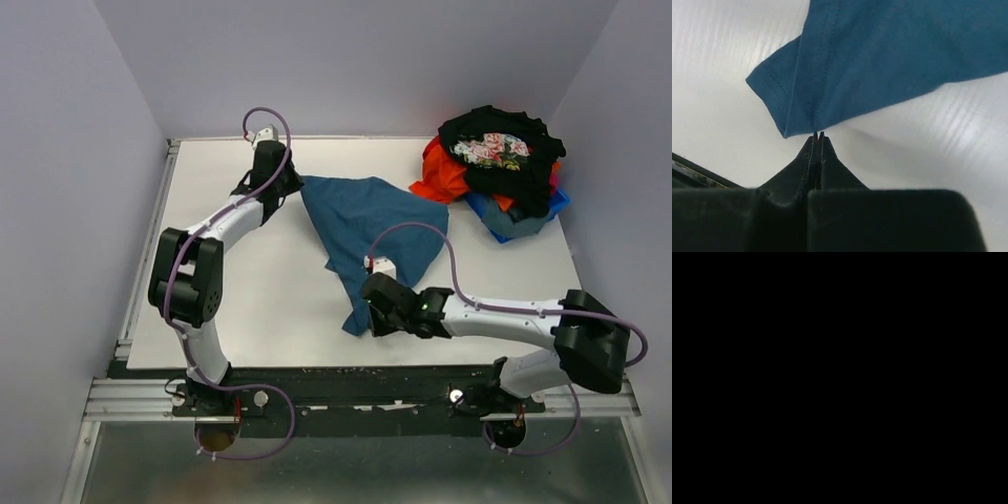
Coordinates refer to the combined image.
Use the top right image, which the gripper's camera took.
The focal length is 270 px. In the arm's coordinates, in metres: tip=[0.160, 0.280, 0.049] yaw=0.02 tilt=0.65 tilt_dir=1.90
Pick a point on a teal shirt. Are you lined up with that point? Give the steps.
Teal shirt: pixel (918, 32)
Where the gripper would land if lowered vertically: (831, 126)
Gap right in the picture ≈ 0.051 m
Gap up in the picture ≈ 0.059 m
Picture right, in the arm's axes = (cos(yaw), sin(yaw)) = (cos(0.02), sin(0.02)) = (1.000, 0.020)
Picture up, in the arm's axes = (-sin(yaw), cos(yaw)) = (-0.020, 1.000)
Move = gap right * picture right + gap up * picture up = 0.051 * (1.000, 0.020) + 0.059 * (-0.020, 1.000) = (0.050, 0.060) m
Goal = tip + move = (0.160, 0.280) + (0.050, 0.060) = (0.210, 0.340) m
Length of the move = sqrt(0.050^2 + 0.060^2) = 0.078 m
Lined up (within 0.02 m)? 0.078 >= 0.02, so no
